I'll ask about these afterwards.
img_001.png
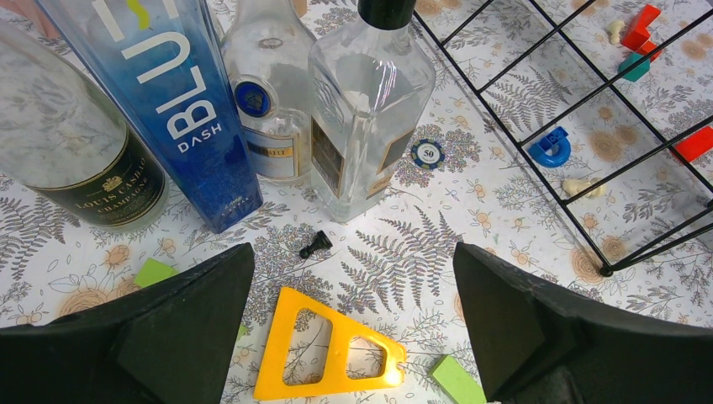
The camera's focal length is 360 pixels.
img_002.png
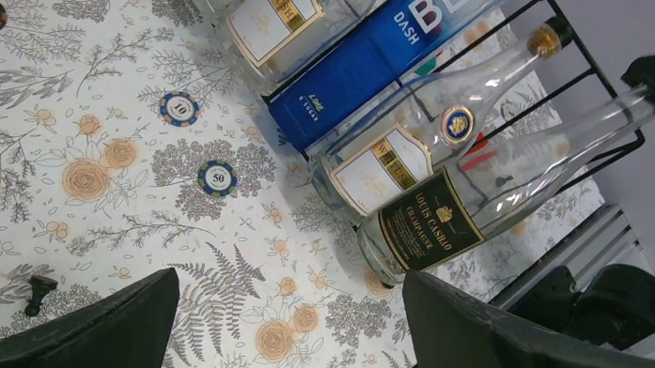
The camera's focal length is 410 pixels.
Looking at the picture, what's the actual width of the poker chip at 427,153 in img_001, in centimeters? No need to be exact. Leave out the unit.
4
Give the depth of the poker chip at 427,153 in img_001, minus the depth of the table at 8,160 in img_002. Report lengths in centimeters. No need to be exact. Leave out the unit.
7
